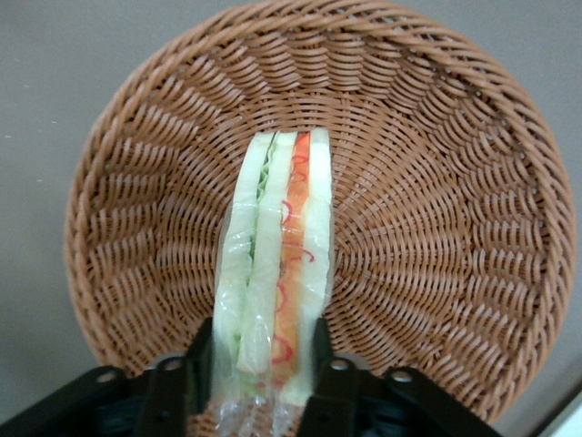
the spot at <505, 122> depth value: 0.185 meters
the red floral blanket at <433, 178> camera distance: not visible
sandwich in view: yes
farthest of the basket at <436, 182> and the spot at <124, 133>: the basket at <436, 182>
